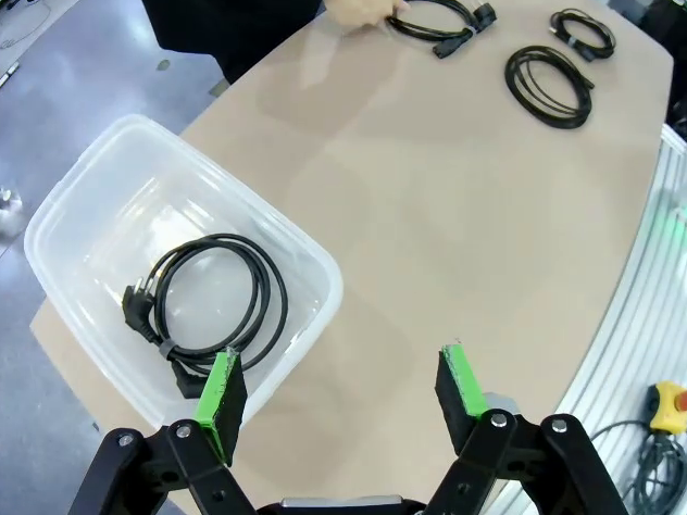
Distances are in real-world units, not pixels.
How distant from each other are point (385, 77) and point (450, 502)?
55.8 centimetres

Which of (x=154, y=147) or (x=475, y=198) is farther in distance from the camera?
(x=475, y=198)

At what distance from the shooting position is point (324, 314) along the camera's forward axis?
31.8cm

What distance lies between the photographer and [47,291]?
1.050ft

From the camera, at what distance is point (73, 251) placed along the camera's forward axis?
0.413m

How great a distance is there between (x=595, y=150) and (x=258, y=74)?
0.518 meters

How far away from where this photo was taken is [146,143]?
406 mm

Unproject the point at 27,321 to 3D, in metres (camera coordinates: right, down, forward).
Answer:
(-1.408, 0.277, 1.338)

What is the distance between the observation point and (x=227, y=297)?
0.428m

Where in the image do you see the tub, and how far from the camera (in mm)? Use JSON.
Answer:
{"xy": [91, 214], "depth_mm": 418}

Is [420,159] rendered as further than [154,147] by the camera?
Yes

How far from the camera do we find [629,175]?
18.80 inches

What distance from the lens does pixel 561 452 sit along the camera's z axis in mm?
82

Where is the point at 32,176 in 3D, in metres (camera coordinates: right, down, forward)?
(-1.635, -0.434, 1.580)

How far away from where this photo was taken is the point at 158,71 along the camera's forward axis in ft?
5.689

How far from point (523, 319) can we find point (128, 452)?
1.400ft

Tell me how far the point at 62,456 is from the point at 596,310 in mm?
1784

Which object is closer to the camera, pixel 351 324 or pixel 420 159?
pixel 351 324
